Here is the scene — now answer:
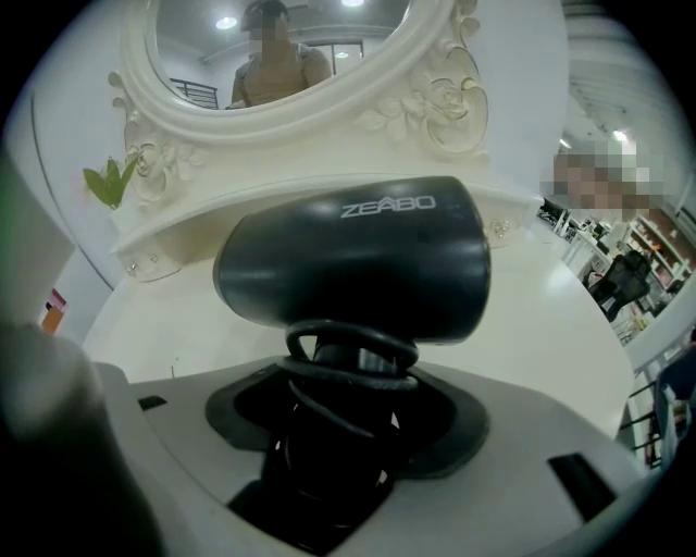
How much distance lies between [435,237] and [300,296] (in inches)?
2.25

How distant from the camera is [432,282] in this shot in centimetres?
5.1

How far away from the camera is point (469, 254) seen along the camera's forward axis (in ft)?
0.153

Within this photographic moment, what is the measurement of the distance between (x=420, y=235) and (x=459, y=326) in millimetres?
40

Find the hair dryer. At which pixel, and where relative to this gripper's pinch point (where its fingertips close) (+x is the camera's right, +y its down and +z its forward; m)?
(353, 256), offset (0.009, -0.060, -0.049)

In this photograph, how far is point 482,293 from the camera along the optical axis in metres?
0.048

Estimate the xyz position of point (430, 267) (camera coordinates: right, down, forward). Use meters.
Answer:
(0.027, -0.003, 0.050)

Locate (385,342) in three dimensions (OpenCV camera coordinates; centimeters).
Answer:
(1.5, 2.7, 6.5)

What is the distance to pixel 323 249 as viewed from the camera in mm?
61

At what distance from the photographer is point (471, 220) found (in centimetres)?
4.7

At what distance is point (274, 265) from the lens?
68 mm

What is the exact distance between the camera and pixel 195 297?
0.482 ft

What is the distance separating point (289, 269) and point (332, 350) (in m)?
0.044

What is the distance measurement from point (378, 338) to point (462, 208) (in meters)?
0.059

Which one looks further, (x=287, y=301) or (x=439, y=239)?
(x=287, y=301)

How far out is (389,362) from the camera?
0.233ft
